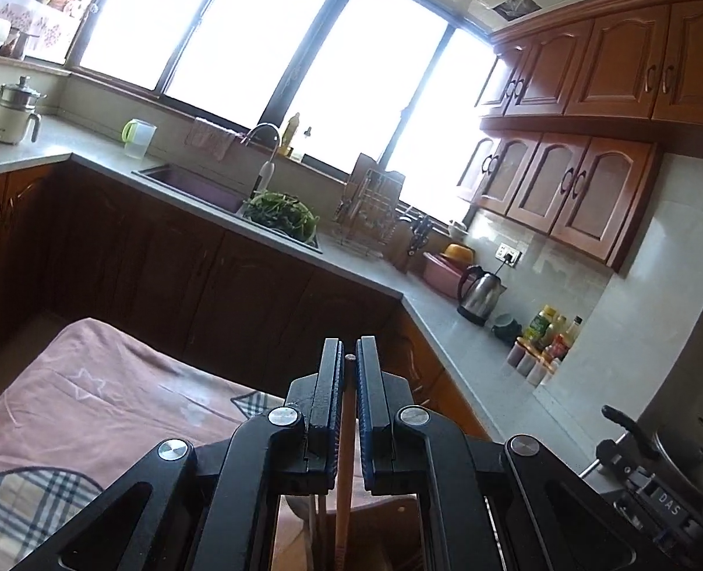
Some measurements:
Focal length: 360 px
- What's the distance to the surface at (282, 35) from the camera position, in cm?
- 157.3 centimetres
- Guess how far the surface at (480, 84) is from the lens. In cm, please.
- 168.6 centimetres
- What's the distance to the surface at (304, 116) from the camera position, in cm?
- 166.5 centimetres
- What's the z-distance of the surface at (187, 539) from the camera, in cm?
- 5.0 centimetres
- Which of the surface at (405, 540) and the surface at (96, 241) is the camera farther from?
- the surface at (96, 241)
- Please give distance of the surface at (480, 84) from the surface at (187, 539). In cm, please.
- 213.9 centimetres
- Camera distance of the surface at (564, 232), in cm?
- 104.8 centimetres
